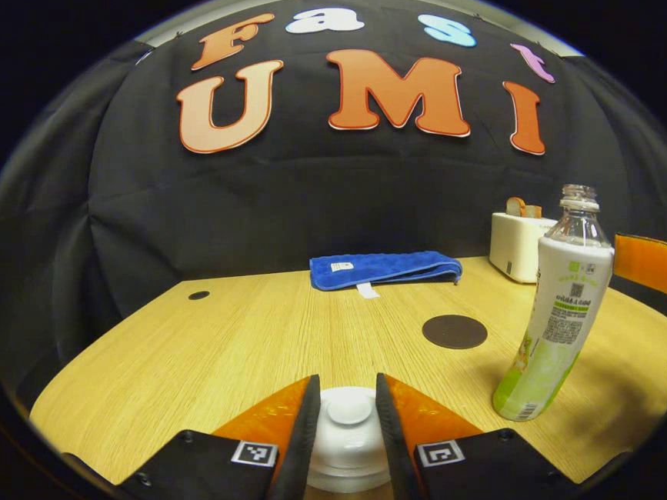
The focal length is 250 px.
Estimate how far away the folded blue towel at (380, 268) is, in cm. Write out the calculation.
True span ≈ 34.7 cm
Edge pixels: (310, 274), (458, 263)
Span in pixels = √((458 - 310)² + (274 - 263)²) = 148 px
Depth = focal length × true span / span in pixels = 250 × 34.7 / 148 = 58.6 cm
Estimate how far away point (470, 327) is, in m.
0.331
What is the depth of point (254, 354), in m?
0.314
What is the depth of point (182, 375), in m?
0.249
